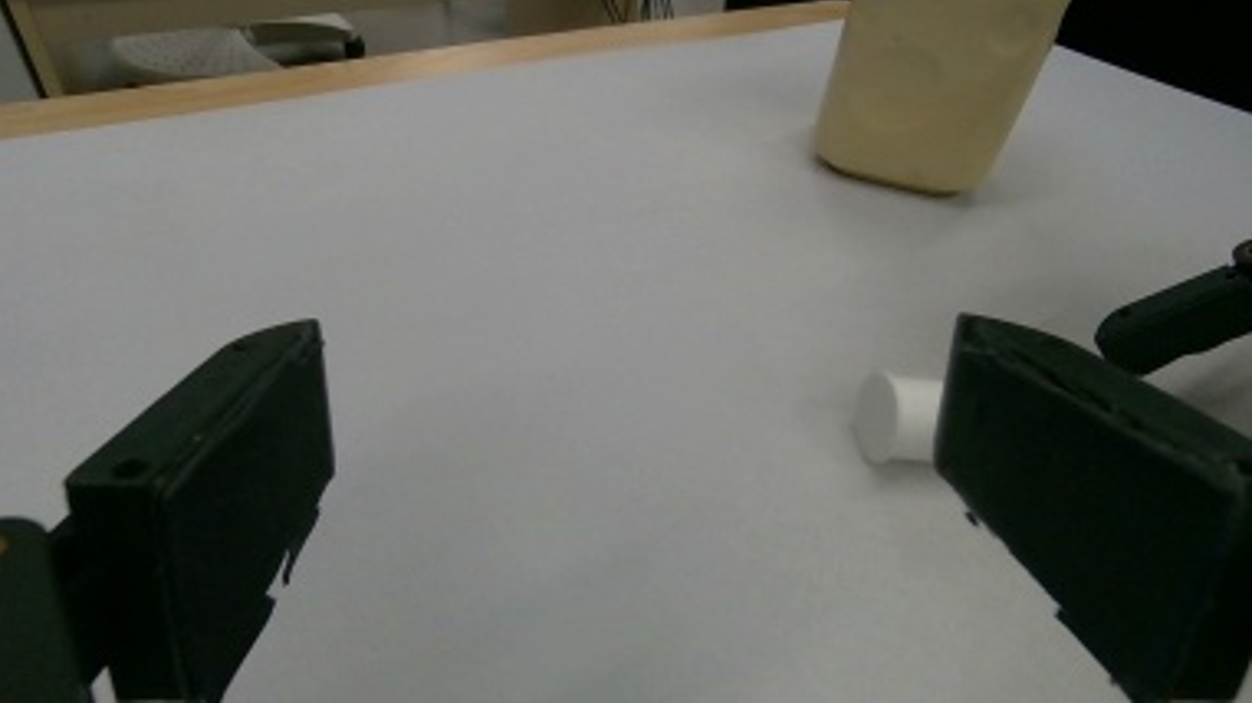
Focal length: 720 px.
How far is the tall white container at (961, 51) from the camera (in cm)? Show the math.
Actual size ≈ 7.9 cm
Opposite edges: (849, 14), (1033, 76)
Size in the image = √((1033 - 849)² + (76 - 14)²) = 194 px
Distance from the camera = focal length · actual size / size in the image = 720 · 7.9 / 194 = 29.3 cm
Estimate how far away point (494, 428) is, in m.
0.218
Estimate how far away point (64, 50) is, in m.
1.204
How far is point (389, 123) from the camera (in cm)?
37.1
